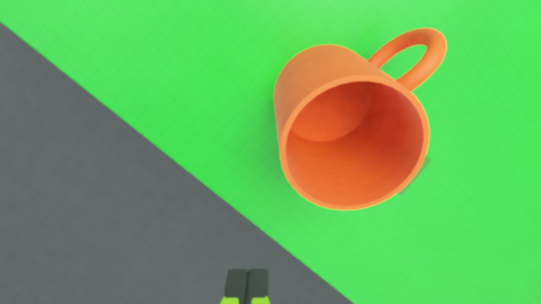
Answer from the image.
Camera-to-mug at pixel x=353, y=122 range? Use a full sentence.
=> The distance between the lens and the mug at pixel x=353, y=122 is 10.8 inches.
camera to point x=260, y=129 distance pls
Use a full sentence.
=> Seen from the camera, point x=260, y=129 lies at a depth of 11.0 inches.
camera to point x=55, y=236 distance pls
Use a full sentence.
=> The range from the camera to point x=55, y=236 is 45.5 inches.
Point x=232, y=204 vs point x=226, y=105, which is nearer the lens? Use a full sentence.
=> Between point x=232, y=204 and point x=226, y=105, the one closer to the camera is point x=226, y=105.
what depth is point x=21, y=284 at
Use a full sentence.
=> The depth of point x=21, y=284 is 49.1 inches.
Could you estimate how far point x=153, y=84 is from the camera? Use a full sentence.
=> From where the picture was taken, point x=153, y=84 is about 10.2 inches away.
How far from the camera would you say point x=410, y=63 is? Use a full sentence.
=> From the lens, point x=410, y=63 is about 10.2 inches away.
